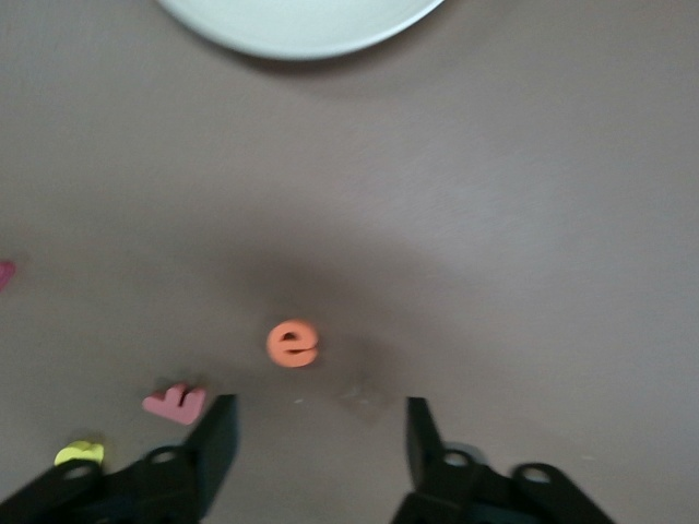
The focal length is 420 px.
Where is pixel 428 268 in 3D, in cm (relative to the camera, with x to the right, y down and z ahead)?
(4.2, 0.2, 23.2)

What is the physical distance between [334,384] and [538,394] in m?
0.114

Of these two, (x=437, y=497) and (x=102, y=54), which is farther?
(x=102, y=54)

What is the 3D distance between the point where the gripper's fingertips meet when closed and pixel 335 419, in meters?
0.086

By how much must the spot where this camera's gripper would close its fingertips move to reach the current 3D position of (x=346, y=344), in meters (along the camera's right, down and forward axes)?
(0.008, -0.014, 0.076)

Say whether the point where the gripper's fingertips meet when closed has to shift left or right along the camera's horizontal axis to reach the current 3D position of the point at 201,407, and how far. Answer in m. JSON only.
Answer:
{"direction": "left", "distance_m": 0.078}

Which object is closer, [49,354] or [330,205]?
[330,205]

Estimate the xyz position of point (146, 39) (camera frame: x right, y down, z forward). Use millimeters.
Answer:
(-114, -124, 232)

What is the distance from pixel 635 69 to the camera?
21.5cm

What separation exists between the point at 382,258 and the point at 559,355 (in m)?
0.111

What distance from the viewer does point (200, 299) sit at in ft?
0.799

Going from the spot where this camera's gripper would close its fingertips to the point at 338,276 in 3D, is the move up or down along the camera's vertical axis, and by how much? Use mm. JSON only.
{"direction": "up", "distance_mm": 52}

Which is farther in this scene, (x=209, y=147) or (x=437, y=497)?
(x=209, y=147)

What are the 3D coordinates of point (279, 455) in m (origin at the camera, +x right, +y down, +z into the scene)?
(-0.043, 0.114, 0.249)

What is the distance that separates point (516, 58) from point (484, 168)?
0.059 m

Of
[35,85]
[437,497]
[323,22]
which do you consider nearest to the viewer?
[437,497]

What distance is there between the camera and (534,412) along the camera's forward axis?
23.5cm

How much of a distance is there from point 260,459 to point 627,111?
0.279m

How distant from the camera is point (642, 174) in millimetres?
219

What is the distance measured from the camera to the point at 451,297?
0.763 feet

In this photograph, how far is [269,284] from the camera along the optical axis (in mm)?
240

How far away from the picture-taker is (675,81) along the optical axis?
21.4 centimetres

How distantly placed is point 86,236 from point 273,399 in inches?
5.70

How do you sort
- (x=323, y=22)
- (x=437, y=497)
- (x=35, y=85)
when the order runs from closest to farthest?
1. (x=437, y=497)
2. (x=323, y=22)
3. (x=35, y=85)

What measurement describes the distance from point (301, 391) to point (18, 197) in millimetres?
202

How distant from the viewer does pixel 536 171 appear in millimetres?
223

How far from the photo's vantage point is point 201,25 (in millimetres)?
217
